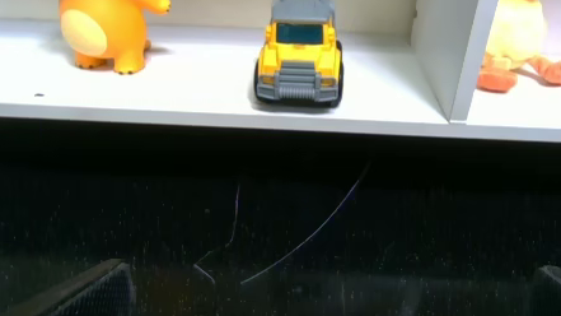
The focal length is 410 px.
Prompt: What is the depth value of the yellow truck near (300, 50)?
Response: 27.5cm

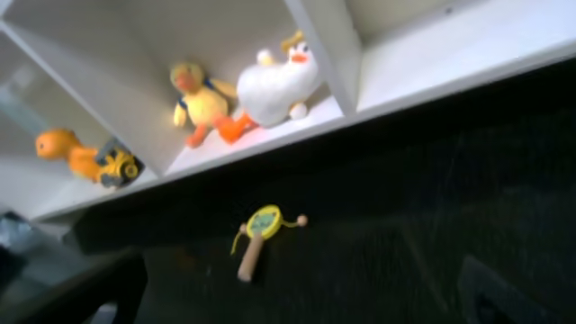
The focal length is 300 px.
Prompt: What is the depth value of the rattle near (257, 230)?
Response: 36.2cm

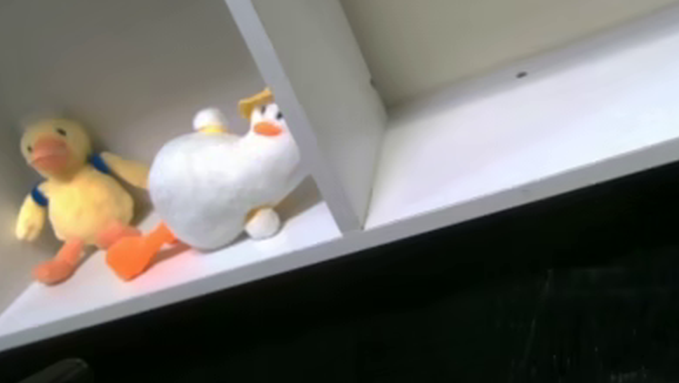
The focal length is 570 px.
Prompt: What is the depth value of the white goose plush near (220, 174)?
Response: 34.9cm

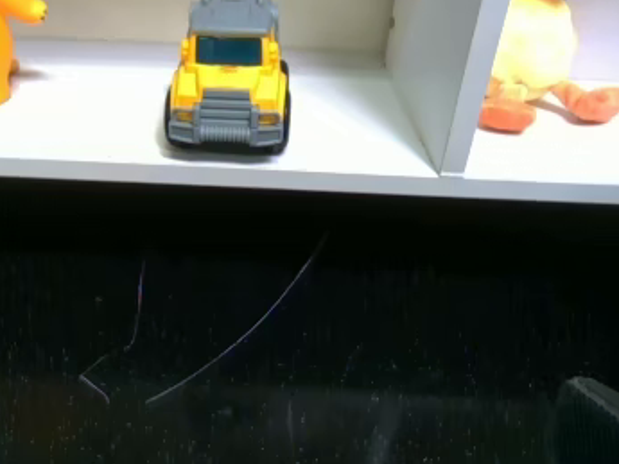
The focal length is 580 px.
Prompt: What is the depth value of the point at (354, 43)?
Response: 45.8cm

